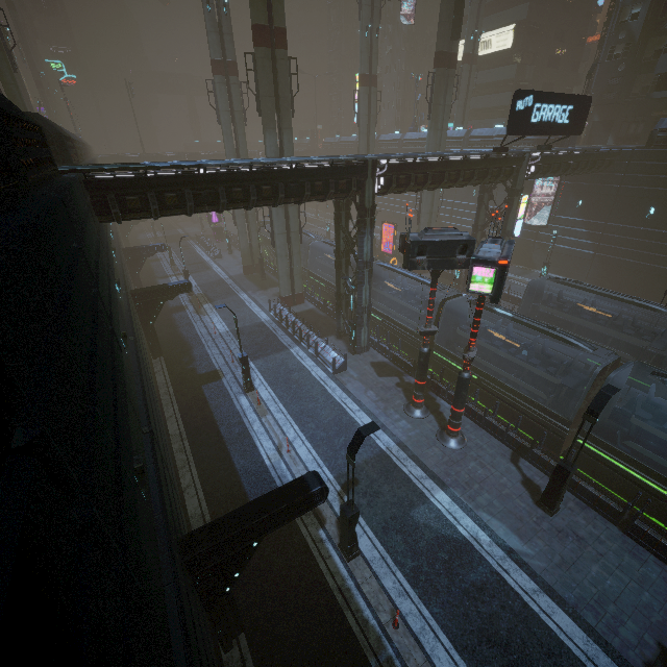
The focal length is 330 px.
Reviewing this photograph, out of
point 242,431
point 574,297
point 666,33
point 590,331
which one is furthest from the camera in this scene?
point 666,33

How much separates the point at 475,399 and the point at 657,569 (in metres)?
8.62

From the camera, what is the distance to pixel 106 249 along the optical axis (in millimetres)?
13703

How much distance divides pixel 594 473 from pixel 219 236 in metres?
50.9

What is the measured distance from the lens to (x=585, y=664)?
9227 millimetres

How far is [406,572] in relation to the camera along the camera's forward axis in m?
11.3

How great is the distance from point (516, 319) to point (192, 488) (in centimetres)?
1683

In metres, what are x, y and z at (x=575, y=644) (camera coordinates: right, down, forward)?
(6.96, 8.94, 9.59)

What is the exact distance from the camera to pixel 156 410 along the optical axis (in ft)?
42.5

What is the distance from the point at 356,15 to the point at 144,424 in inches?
3600

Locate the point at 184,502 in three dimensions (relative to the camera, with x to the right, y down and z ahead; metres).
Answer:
(-6.08, 6.93, 13.66)

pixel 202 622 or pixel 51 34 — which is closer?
pixel 202 622

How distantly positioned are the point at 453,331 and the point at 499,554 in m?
12.1

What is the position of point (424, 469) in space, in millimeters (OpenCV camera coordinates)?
(4059, 6053, 14844)

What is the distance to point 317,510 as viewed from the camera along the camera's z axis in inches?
522

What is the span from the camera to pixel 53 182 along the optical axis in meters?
8.37

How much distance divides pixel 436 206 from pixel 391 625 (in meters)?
33.3

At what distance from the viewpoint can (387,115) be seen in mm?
69375

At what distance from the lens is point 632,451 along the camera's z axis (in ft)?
45.3

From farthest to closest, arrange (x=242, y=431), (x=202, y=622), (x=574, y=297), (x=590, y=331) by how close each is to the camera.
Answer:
(x=574, y=297)
(x=590, y=331)
(x=242, y=431)
(x=202, y=622)

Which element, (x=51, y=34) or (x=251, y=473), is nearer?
(x=251, y=473)

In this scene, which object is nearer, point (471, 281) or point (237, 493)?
point (471, 281)

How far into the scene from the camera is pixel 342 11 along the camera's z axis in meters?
70.6
